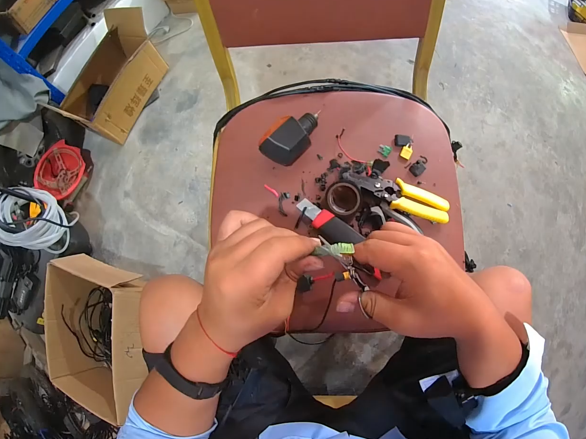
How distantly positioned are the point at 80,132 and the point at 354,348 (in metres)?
1.357

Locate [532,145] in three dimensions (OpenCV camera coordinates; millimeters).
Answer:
(908, -272, 809)

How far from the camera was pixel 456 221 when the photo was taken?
38.9 cm

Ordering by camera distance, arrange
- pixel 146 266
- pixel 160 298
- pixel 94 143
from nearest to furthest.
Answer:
pixel 160 298
pixel 146 266
pixel 94 143

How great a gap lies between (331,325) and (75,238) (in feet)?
2.965

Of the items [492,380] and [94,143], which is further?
[94,143]

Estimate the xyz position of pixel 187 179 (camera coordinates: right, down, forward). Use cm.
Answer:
(-35.9, -13.2, 93.7)

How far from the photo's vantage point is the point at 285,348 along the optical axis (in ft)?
2.641

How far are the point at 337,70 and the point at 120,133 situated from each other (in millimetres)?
855

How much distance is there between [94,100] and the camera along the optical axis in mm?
960

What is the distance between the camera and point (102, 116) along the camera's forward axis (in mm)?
837

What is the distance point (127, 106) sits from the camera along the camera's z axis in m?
0.925

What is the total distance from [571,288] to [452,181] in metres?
0.906

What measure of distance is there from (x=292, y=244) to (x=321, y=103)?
318mm

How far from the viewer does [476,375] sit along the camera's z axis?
21.9cm

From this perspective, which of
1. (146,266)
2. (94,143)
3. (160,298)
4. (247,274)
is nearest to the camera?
(247,274)

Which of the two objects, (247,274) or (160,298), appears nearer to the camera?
(247,274)

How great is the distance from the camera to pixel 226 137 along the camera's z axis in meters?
0.460

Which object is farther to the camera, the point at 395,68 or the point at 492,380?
the point at 395,68

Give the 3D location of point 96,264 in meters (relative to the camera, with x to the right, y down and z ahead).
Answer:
(-0.595, 0.141, 0.730)

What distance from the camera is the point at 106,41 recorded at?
0.846 m

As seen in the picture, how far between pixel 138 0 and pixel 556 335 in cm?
220.1

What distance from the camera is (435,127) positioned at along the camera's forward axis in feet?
1.362
